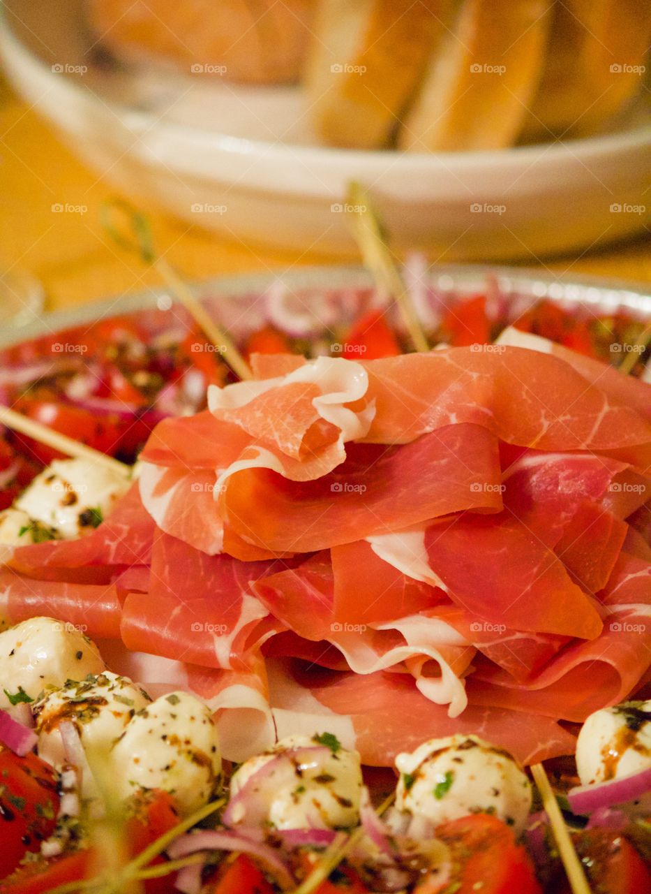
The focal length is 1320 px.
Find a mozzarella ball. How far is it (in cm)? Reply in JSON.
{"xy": [462, 781], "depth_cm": 22.3}
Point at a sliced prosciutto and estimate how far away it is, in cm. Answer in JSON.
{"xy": [398, 715], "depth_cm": 25.7}
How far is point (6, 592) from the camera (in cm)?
27.6
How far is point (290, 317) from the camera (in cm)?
36.2
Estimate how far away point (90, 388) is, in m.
0.345
